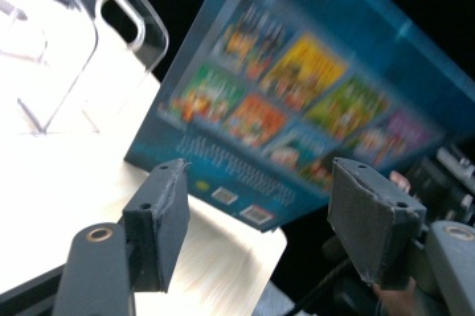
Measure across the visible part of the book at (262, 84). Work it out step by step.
True size ≈ 24.7 cm
Edge pixels: (183, 42), (411, 162)
Size in pixels = √((411 - 183)² + (162 - 42)²) = 258 px
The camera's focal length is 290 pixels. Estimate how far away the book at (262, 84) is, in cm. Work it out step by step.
Distance = focal length · true size / size in pixels = 290 · 24.7 / 258 = 27.8 cm
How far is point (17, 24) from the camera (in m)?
0.386
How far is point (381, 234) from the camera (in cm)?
7.4
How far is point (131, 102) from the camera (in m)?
0.476
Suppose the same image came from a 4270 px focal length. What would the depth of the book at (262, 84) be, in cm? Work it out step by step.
Distance = focal length · true size / size in pixels = 4270 · 24.7 / 258 = 408.8 cm
